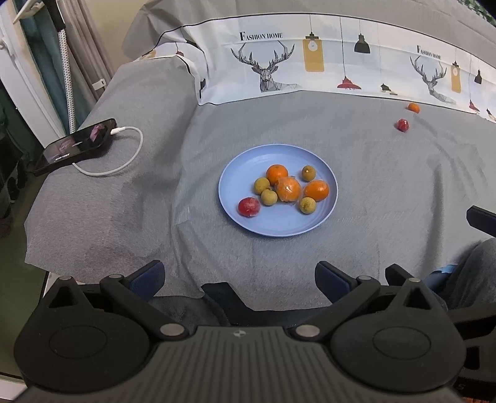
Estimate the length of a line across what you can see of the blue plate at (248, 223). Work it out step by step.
Real size ≈ 19.8 cm
Opposite edges: (218, 190), (338, 190)
Apparent size = 338 − 218 = 120 px
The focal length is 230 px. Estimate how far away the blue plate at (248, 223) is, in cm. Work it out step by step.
Depth = focal length × real size ÷ apparent size = 230 × 19.8 ÷ 120 = 38.0 cm
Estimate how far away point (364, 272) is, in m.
0.294
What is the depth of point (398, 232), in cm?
31.7
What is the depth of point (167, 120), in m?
0.370
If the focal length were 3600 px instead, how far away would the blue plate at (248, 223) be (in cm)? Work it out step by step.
Depth = focal length × real size ÷ apparent size = 3600 × 19.8 ÷ 120 = 594.0 cm
